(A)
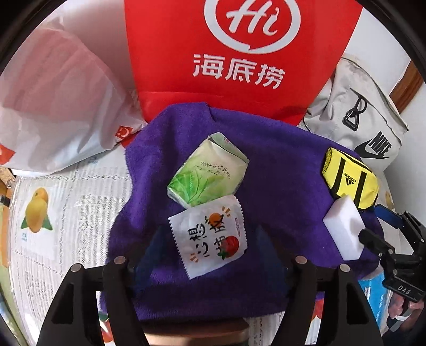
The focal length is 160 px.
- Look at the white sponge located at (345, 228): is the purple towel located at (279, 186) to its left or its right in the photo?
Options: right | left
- left
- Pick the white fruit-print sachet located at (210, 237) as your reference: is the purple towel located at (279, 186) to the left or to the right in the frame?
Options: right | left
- right
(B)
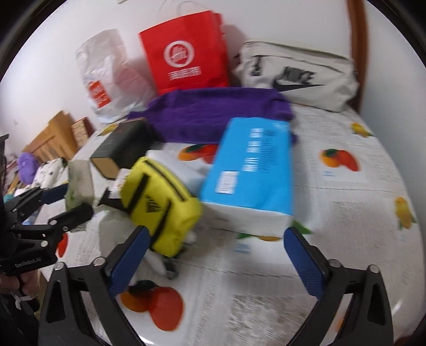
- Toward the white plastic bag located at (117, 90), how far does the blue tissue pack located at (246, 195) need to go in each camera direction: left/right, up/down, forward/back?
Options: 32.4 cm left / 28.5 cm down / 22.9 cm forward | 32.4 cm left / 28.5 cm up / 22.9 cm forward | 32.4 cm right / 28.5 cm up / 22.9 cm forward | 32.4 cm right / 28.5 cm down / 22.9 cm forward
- 32.4 cm left / 28.5 cm up / 22.9 cm forward
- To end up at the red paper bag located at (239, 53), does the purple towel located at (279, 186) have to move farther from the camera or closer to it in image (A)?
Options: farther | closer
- closer
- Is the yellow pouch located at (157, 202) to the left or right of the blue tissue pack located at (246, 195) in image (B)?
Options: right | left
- left
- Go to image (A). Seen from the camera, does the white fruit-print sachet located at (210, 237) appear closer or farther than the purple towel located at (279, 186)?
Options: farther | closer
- closer
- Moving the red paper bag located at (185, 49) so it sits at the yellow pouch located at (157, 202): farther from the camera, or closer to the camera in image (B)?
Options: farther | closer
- closer
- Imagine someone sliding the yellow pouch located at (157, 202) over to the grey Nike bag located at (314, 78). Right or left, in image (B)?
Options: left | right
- right
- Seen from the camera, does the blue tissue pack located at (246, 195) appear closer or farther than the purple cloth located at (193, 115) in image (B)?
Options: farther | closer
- closer
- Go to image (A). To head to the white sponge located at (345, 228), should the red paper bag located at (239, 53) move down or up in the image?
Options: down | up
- down
